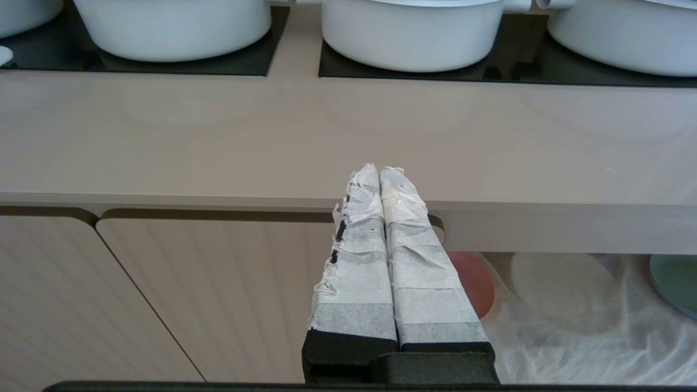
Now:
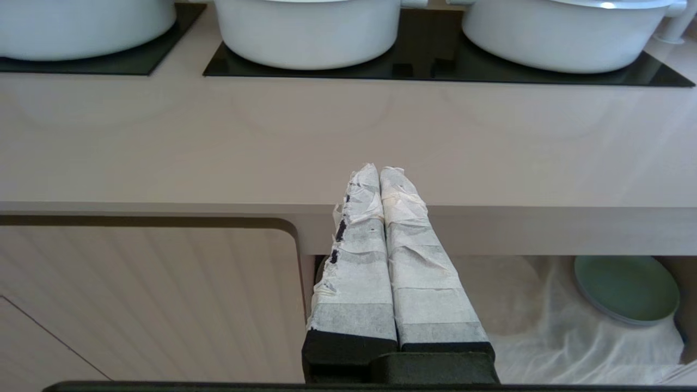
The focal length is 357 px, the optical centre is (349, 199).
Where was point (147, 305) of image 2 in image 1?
[274, 299]
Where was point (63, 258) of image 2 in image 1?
[214, 252]
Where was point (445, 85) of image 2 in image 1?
[552, 88]
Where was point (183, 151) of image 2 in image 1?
[331, 148]
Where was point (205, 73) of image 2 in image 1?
[319, 74]
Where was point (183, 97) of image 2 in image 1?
[308, 97]
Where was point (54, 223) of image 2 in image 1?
[220, 217]
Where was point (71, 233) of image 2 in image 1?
[232, 227]
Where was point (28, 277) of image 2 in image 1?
[172, 269]
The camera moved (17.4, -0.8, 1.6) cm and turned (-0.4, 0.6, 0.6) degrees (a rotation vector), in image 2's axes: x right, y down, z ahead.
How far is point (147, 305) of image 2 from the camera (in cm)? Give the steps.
In image 1: (274, 299)
Lens distortion: small
With the camera's turn undone = (274, 299) rotated by (0.4, -0.6, -0.6) degrees = (271, 297)
Disparity in x = 271 - 147 = 124 px
Pixels from centre = 271 - 349 = -78 px
Depth = (focal length * move right - pixels from centre * move ahead) / disparity = (357 * 17.4 - (-78) * 1.6) / 124 = (6211.8 - (-124.8)) / 124 = 6336.6 / 124 = 51.1 cm
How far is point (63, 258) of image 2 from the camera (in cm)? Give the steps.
In image 1: (214, 252)
Lens distortion: small
With the camera's turn undone = (214, 252) rotated by (0.4, -0.6, -0.6) degrees = (210, 251)
Disparity in x = 210 - 63 = 147 px
Pixels from centre = 210 - 349 = -139 px
Depth = (focal length * move right - pixels from centre * move ahead) / disparity = (357 * 17.4 - (-139) * 1.6) / 147 = (6211.8 - (-222.4)) / 147 = 6434.2 / 147 = 43.8 cm
